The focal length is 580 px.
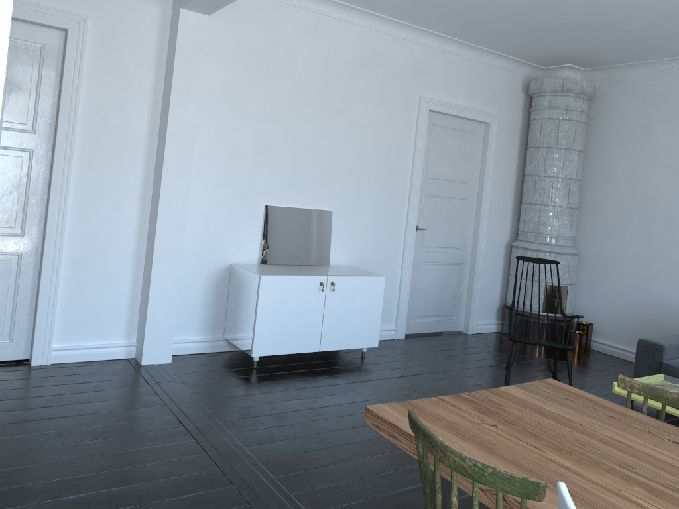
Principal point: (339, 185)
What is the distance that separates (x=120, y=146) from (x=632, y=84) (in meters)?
5.22

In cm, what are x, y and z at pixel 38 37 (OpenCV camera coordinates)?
(-208, -102, 403)

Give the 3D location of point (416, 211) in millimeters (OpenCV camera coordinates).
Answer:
(777, 272, 5923)

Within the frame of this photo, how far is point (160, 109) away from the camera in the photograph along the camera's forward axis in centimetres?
447

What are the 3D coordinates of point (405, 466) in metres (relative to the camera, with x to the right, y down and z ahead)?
(0.35, 1.51, 3.13)

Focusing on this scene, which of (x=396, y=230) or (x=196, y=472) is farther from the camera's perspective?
(x=396, y=230)

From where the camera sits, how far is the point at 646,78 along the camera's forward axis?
6149 millimetres

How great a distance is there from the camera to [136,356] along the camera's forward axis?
4403 millimetres

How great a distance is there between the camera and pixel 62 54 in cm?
412

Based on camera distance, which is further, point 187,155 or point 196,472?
point 187,155

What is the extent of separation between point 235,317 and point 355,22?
2851mm

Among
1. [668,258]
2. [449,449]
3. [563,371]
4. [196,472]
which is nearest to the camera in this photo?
[449,449]

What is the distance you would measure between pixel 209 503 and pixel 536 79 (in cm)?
545

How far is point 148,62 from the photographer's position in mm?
4402

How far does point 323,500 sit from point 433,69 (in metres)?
4.35

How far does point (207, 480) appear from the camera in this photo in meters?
2.77

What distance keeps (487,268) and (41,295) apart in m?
4.53

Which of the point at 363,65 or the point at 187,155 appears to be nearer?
the point at 187,155

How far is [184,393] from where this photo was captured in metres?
3.84

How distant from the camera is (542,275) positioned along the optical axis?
6.27 m

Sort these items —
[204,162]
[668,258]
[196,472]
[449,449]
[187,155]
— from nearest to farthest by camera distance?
[449,449], [196,472], [187,155], [204,162], [668,258]

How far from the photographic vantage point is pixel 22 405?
3388 mm

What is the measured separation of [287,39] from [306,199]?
1.41 m
